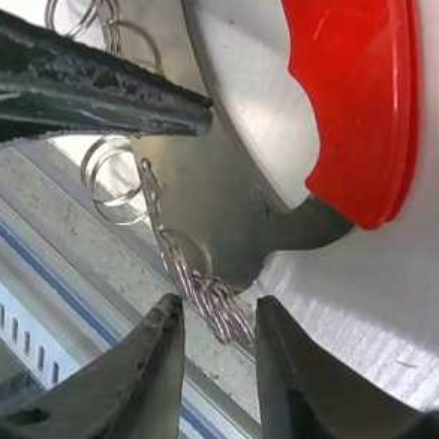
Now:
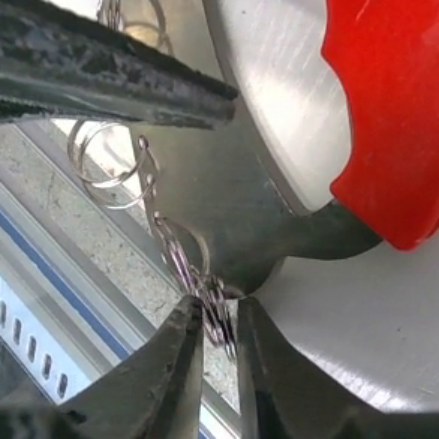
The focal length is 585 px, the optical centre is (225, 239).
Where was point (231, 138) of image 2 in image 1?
[220, 151]
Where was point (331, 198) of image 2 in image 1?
[308, 193]
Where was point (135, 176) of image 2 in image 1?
[140, 194]
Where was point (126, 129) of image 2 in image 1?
[131, 154]
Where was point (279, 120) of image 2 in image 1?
[261, 135]
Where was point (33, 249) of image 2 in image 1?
[53, 277]
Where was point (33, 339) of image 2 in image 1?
[56, 364]
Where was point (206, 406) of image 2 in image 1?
[217, 408]
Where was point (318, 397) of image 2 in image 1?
on the gripper
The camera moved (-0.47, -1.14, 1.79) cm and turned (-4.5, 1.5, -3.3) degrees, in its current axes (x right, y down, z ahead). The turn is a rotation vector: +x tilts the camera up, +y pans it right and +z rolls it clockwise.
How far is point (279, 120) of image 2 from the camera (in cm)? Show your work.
Match in image 1: (261, 135)
Lens distortion: small
Without the rotation = (261, 135) rotated by (4.5, -1.5, 3.3) degrees = (253, 89)
Disparity in y = 89 - 120 = -31 px
Pixels from centre = 89 - 239 = -150 px
Depth = (focal length × move down - pixels from centre × move ahead) / disparity = (585 × (-1.14) - (-150) × 1.79) / (-31) = (-666.9 - (-268.5)) / (-31) = -398.4 / (-31) = 12.9 cm
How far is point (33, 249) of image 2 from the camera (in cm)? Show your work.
Match in image 1: (53, 277)
Lens distortion: small
Without the rotation = (53, 277) rotated by (4.5, -1.5, 3.3) degrees = (36, 221)
Disparity in y = 221 - 249 = -28 px
Pixels from centre = 221 - 239 = -18 px
Depth = (focal length × move down - pixels from centre × move ahead) / disparity = (585 × (-1.14) - (-18) × 1.79) / (-28) = (-666.9 - (-32.22)) / (-28) = -634.68 / (-28) = 22.7 cm
